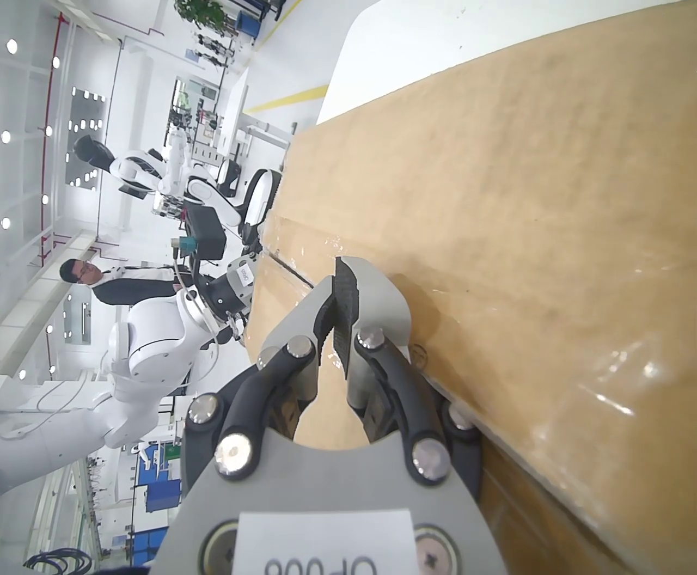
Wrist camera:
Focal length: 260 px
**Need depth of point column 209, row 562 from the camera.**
4.3cm

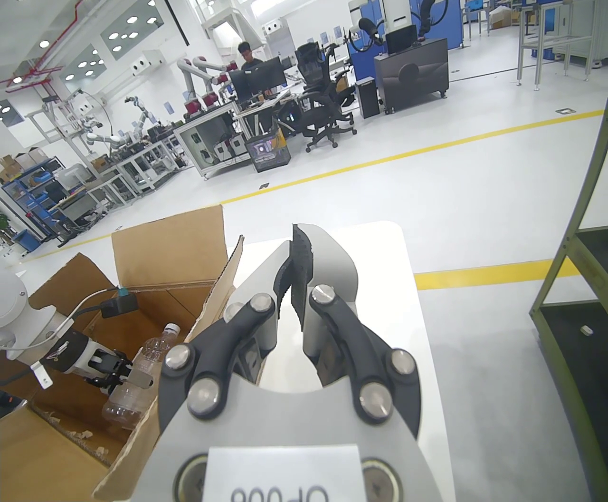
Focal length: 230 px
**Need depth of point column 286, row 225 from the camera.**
192.6cm

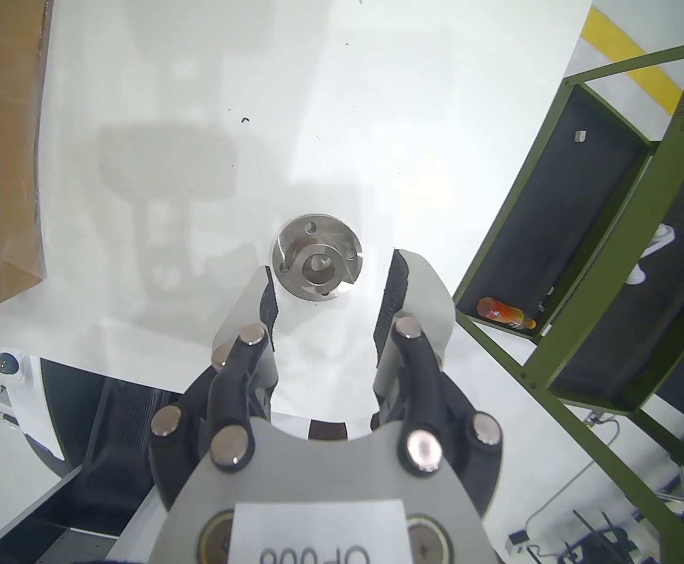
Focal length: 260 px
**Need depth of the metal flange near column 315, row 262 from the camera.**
15.9cm

